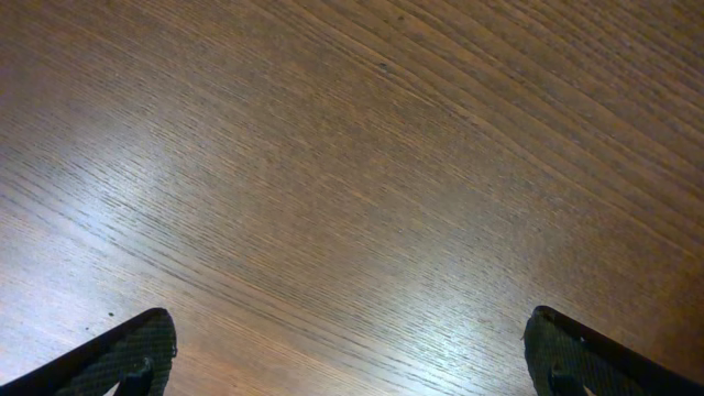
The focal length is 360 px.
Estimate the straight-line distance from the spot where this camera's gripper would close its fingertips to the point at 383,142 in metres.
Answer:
0.099

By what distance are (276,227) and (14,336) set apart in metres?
0.243

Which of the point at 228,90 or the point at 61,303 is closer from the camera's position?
the point at 228,90

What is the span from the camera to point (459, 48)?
0.495ft

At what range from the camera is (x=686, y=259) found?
175 millimetres

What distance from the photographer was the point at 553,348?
0.271 feet

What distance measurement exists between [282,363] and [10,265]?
0.196 metres

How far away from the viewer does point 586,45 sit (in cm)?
14.4

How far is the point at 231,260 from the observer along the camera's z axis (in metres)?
0.213

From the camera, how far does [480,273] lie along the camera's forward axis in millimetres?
194

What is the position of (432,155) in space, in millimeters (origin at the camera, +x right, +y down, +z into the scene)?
(37, -21, 171)

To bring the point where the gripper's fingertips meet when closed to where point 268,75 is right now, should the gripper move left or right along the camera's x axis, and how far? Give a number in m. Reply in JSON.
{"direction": "left", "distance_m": 0.039}

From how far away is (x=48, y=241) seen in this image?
0.226m

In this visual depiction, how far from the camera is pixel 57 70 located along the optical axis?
17.9 centimetres

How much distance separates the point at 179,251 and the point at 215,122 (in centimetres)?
8.7

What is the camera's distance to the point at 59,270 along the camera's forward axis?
0.235 metres

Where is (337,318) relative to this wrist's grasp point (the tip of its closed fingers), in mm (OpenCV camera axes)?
(-10, 40, 125)

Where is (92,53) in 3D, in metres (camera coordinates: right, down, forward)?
(-0.128, -0.071, 0.173)

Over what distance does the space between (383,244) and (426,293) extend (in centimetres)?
3.9

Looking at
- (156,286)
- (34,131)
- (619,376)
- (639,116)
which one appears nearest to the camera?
(619,376)

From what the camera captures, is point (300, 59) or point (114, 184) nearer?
point (300, 59)

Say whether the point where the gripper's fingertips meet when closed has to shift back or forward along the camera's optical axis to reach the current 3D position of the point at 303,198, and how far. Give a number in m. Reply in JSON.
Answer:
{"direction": "forward", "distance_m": 0.094}

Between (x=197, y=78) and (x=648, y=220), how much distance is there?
22.8 centimetres

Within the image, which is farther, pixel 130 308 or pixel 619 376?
pixel 130 308

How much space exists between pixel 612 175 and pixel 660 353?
4.61 inches

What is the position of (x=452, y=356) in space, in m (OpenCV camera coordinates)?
(0.061, 0.098, 0.220)

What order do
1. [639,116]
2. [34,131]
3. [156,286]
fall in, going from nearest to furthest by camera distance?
[639,116] < [34,131] < [156,286]
